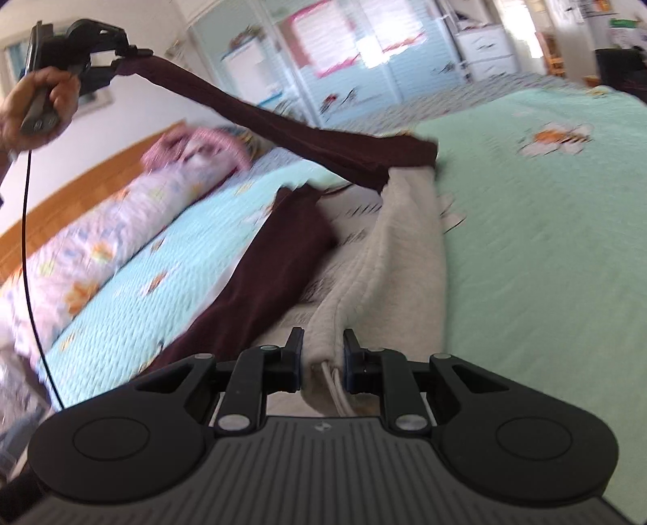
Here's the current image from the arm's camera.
Which is farther away in this picture, the bed near (546,242) or the spot at (230,60)? Use a full sentence. -> Of the bed near (546,242) and the spot at (230,60), the one farther from the camera is the spot at (230,60).
From where this photo was taken, how far away is the spot at (287,317)? Use a full sentence. -> Measured from the camera, the spot at (287,317) is 0.274 m away.
Quick one: the spot at (248,271) nearer the lens than the spot at (347,77)? Reply YES or NO. -> YES.
Work out how far the bed near (546,242) is from the spot at (287,317). Use a full sentence. -> In the real scene, the bed near (546,242) and the spot at (287,317) are separated by 0.241 m, point to point.
Looking at this photo, would you say the spot at (120,170) is nearer to the camera than the spot at (110,219)? Reply YES or NO. -> NO.
I need to know: is the spot at (447,111) over 1 m from the camera? Reply YES or NO. -> NO.
how far the spot at (248,271) from the spot at (110,219)
Use a full sentence. -> The distance from the spot at (248,271) to the spot at (110,219) is 0.959 m.
